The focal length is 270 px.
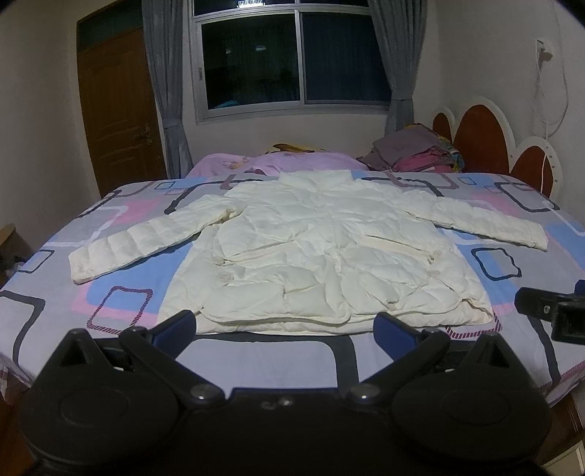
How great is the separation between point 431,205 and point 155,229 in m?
0.70

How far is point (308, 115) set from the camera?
2.09 m

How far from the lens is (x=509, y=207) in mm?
670

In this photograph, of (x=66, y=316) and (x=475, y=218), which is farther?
(x=475, y=218)

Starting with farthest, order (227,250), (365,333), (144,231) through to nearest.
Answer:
(144,231)
(227,250)
(365,333)

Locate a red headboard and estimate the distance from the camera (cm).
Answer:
(486, 139), 131.7 cm

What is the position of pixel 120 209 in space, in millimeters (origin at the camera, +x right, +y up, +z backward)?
(-544, 123, -770)

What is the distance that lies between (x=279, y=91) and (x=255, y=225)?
6.202ft

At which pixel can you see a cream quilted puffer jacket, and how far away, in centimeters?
(314, 253), 49.8 centimeters

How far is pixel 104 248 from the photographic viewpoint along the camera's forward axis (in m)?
0.53

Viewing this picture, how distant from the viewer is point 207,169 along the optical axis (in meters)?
1.44

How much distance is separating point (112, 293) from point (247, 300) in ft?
0.92

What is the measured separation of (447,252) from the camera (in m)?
0.45

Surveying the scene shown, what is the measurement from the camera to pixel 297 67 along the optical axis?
1.91 meters

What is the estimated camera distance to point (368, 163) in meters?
1.96

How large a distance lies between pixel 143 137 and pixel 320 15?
186.8 cm

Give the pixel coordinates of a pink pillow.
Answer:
[263, 163]

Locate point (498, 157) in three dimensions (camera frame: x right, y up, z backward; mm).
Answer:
(1296, 551, -1244)

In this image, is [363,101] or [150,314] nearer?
[150,314]

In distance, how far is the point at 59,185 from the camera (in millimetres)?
1832

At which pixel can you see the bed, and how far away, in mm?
(278,359), 323 mm
